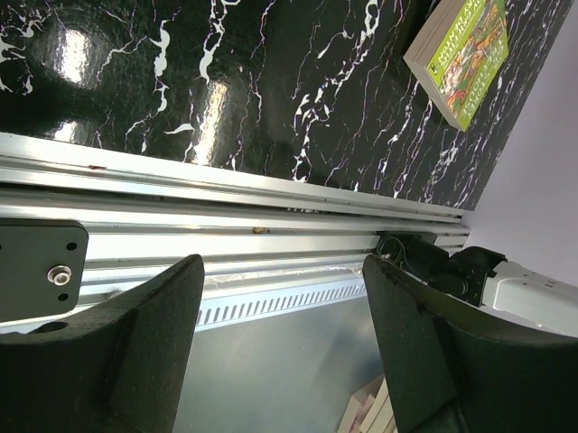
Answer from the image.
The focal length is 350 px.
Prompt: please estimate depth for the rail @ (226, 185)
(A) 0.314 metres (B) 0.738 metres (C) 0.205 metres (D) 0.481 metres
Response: A

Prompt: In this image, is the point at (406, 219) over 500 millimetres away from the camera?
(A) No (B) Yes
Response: B

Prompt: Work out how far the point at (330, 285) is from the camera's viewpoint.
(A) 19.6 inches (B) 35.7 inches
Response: A

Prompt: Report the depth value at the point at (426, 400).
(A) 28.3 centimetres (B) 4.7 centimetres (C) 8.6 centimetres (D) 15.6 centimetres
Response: C

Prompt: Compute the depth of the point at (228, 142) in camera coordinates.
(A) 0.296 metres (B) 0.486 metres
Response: A

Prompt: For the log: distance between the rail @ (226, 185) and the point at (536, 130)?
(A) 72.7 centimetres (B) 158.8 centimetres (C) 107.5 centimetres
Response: A

